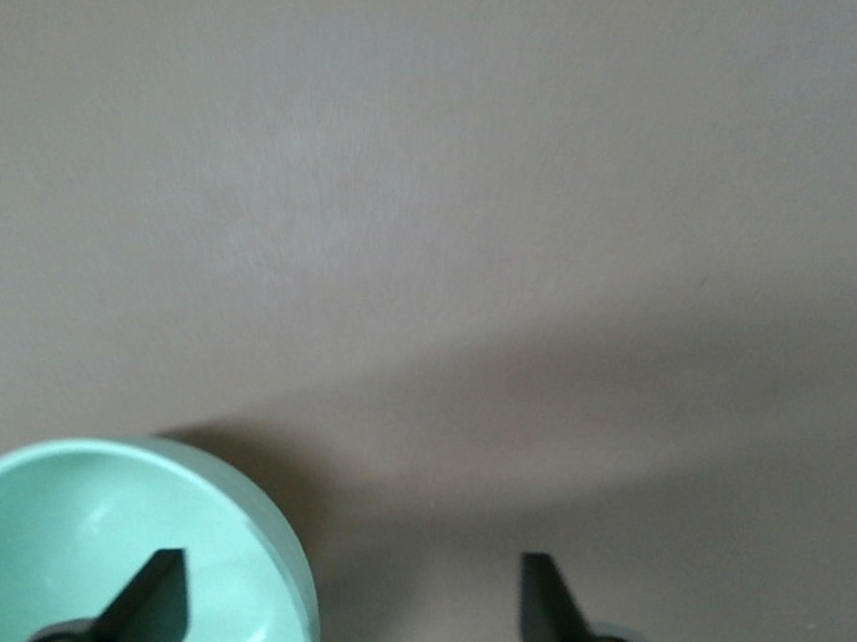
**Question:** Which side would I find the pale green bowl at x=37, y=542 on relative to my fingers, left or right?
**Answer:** left

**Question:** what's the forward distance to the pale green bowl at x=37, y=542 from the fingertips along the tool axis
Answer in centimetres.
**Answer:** 5.6

